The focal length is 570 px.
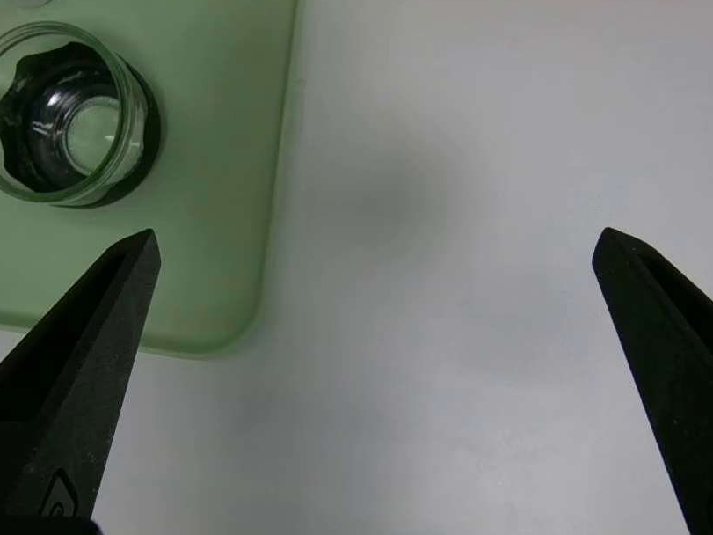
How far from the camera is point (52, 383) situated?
0.08 meters

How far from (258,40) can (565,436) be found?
23.6 centimetres

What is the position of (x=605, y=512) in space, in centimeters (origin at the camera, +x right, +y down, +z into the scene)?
(11.3, 11.2, 26.3)

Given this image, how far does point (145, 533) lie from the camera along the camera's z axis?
0.28 meters

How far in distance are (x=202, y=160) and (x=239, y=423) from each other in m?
0.13

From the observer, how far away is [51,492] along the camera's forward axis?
0.07m

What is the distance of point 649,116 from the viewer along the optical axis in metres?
0.27

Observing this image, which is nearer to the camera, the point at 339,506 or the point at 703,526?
the point at 703,526

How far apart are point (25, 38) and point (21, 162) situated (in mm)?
54

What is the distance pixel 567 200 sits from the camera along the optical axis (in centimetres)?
26.8

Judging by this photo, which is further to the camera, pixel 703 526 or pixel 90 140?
pixel 90 140

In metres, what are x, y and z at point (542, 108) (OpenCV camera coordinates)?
(0.085, -0.073, 0.269)

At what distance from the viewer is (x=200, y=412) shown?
0.28 metres

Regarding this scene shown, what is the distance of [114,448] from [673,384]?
26.5 cm

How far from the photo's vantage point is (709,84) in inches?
10.43

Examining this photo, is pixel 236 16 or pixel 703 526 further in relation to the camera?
pixel 236 16

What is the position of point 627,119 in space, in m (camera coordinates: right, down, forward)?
(0.123, -0.068, 0.267)

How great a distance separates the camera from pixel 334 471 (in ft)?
0.89

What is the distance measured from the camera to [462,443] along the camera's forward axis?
0.880 feet

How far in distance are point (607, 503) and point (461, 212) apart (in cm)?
14.8

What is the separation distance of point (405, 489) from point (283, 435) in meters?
0.06
